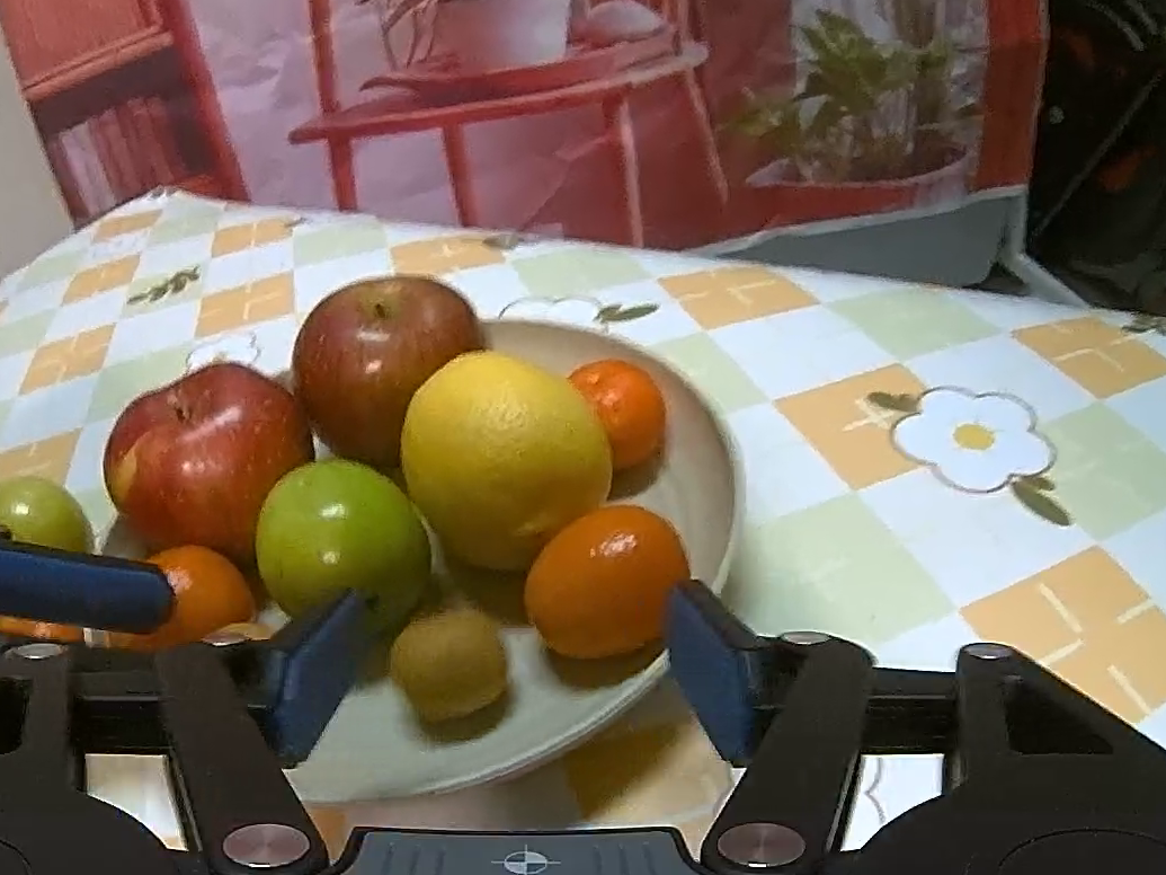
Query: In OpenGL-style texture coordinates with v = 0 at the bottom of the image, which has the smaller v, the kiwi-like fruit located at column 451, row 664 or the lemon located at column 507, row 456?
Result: The kiwi-like fruit
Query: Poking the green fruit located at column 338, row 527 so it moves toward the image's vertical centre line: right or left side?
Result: Left
